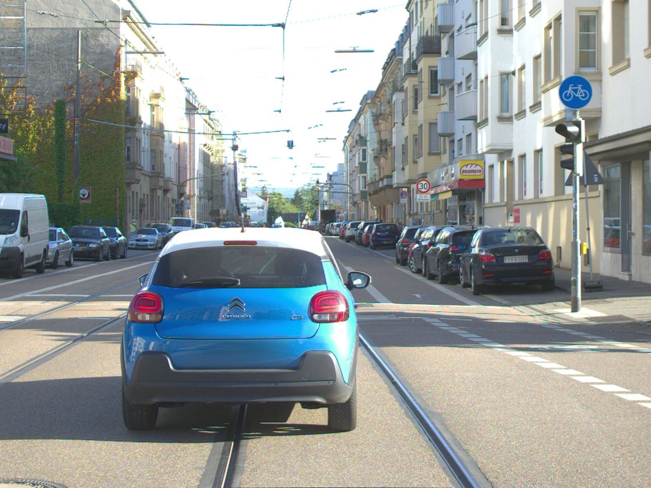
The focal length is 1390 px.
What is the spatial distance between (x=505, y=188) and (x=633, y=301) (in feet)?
106

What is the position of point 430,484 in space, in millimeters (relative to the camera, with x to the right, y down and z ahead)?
(625, 1425, 8324)

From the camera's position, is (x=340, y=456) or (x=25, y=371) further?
(x=25, y=371)

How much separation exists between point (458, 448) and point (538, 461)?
0.61 m

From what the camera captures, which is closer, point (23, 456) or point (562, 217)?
point (23, 456)

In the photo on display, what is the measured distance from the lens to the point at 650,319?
889 inches

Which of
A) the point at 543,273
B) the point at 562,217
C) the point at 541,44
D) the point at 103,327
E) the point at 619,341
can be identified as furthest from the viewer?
the point at 541,44

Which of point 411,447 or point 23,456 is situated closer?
point 23,456

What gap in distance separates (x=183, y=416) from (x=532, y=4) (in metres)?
42.8

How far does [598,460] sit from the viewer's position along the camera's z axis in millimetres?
9218

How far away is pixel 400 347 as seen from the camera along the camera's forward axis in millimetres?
17393

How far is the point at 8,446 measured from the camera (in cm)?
974

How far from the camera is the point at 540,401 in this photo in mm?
12335

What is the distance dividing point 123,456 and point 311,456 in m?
1.24

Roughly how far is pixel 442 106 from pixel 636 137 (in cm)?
4952

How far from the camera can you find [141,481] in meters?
8.43

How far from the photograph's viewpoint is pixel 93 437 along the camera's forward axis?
10.0 metres

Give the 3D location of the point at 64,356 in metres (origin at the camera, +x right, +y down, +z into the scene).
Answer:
(-3.09, 1.32, 16.52)

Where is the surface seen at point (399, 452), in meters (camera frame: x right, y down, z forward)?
(0.50, 1.41, 9.50)

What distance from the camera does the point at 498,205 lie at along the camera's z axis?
5891 centimetres

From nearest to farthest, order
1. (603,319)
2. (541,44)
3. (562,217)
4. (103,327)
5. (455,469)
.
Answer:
(455,469), (103,327), (603,319), (562,217), (541,44)

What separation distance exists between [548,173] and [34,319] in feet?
88.7

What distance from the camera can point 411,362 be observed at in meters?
15.7
